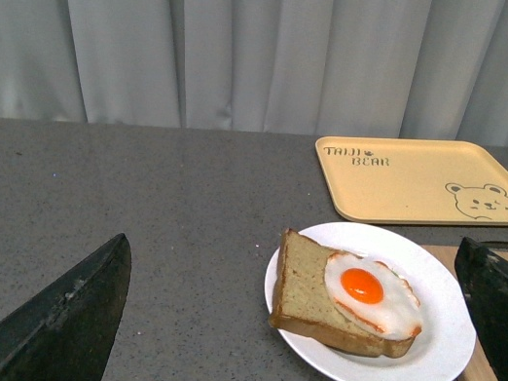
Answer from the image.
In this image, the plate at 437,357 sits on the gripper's right.
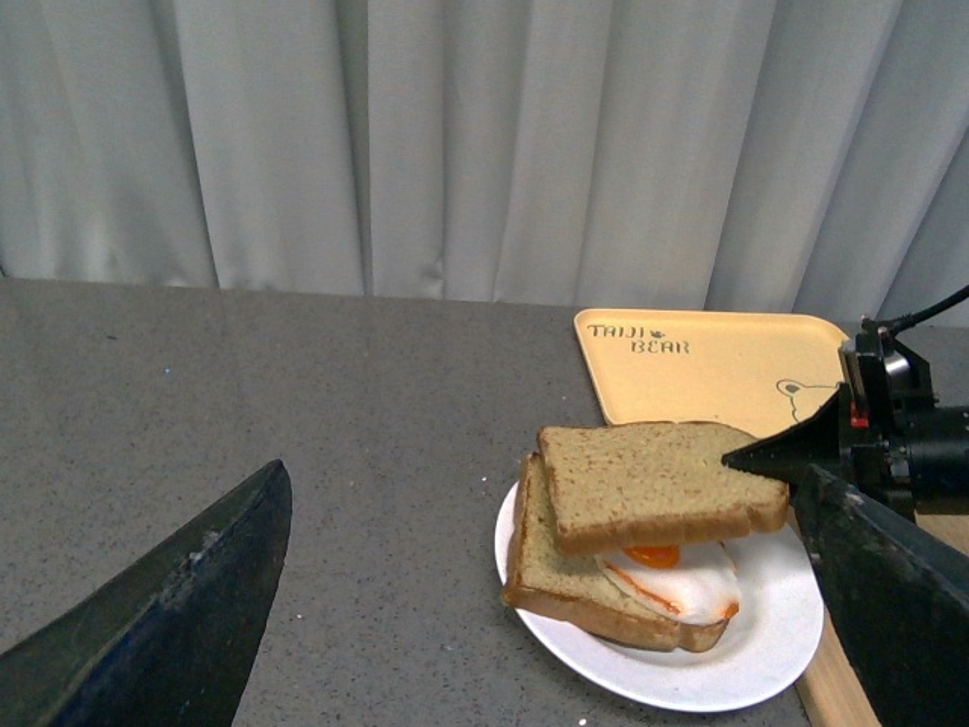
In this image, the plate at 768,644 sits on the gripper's right.
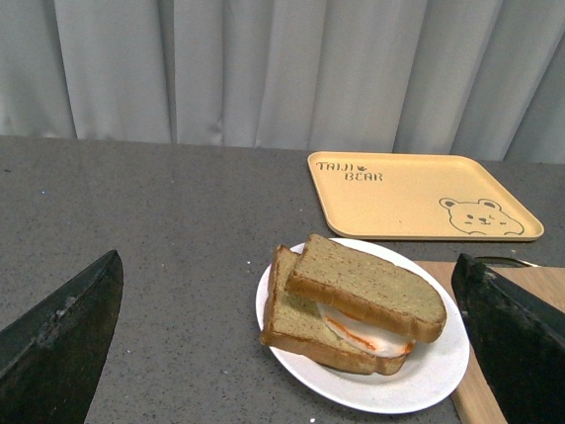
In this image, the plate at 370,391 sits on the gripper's right.
